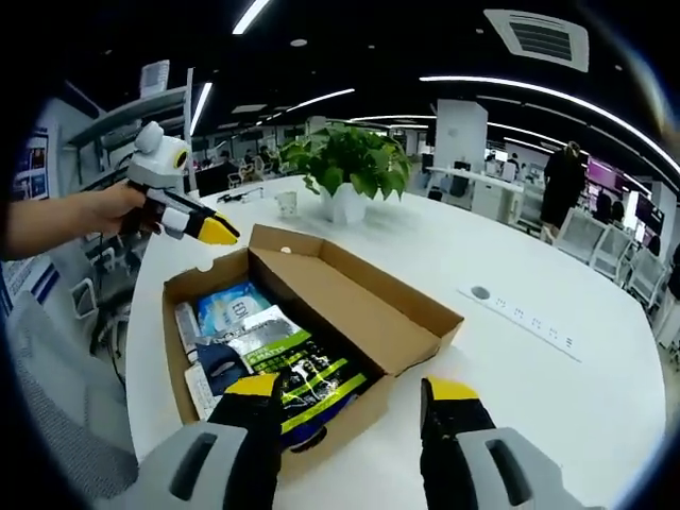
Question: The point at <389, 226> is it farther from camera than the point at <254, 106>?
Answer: No.

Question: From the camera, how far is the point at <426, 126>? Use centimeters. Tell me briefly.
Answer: In camera coordinates, the point at <426, 126> has a depth of 478.4 cm.

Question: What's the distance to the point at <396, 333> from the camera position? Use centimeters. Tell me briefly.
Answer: In camera coordinates, the point at <396, 333> has a depth of 23.5 cm.

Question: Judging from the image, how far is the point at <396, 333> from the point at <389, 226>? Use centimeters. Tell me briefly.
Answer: The distance of the point at <396, 333> from the point at <389, 226> is about 46.8 cm.

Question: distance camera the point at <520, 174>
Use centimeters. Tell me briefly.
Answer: Seen from the camera, the point at <520, 174> lies at a depth of 412.9 cm.

